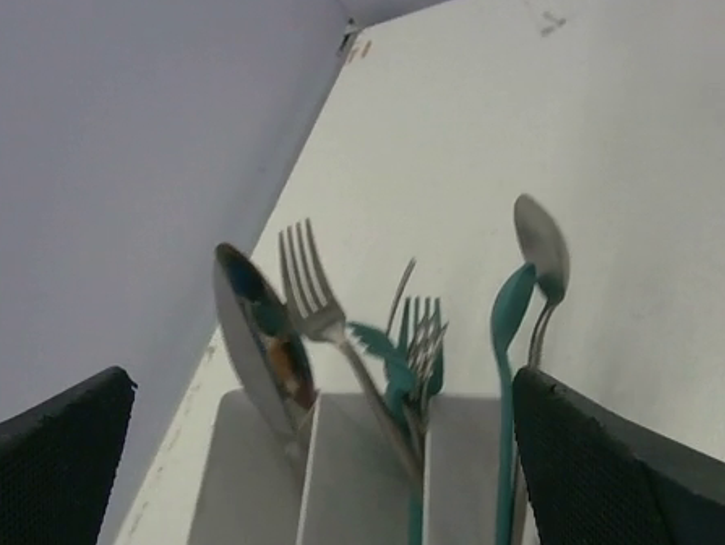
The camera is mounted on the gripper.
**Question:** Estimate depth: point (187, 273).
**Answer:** 61.5 cm

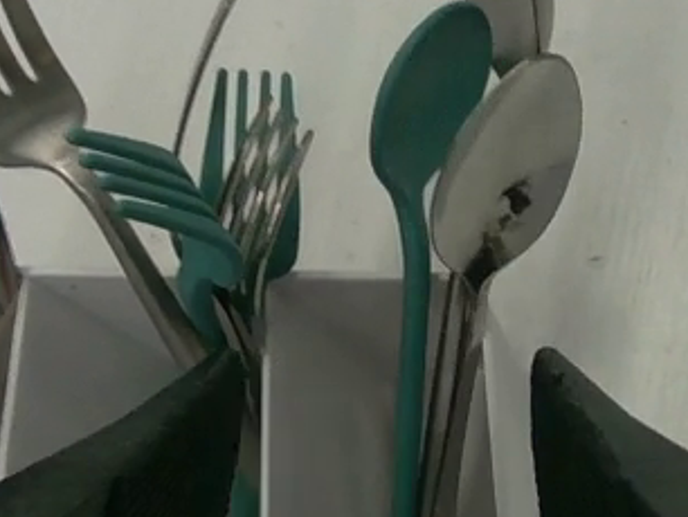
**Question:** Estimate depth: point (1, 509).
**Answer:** 8.5 cm

